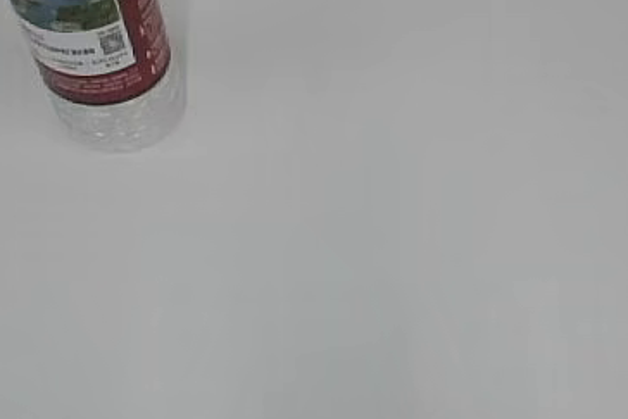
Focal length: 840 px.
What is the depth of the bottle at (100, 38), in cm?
36.4
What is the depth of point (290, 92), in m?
0.446
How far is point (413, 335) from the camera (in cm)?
37.5
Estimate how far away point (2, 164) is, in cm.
41.9
